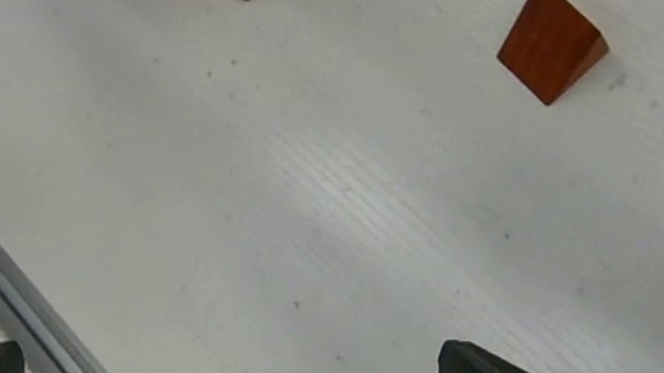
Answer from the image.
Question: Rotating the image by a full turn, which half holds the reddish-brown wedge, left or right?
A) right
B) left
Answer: A)

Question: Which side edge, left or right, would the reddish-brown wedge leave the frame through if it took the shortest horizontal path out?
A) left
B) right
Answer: B)

